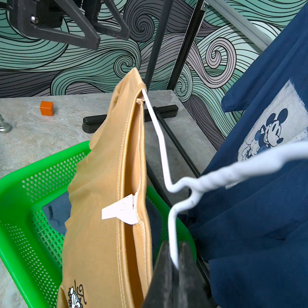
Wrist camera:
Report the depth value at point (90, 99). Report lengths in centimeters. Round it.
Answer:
68
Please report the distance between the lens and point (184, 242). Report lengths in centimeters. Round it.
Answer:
9
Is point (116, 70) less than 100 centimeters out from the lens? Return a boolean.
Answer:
True
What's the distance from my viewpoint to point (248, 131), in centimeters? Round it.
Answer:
40
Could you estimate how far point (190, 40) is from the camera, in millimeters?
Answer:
745
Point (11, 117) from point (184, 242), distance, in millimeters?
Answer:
635
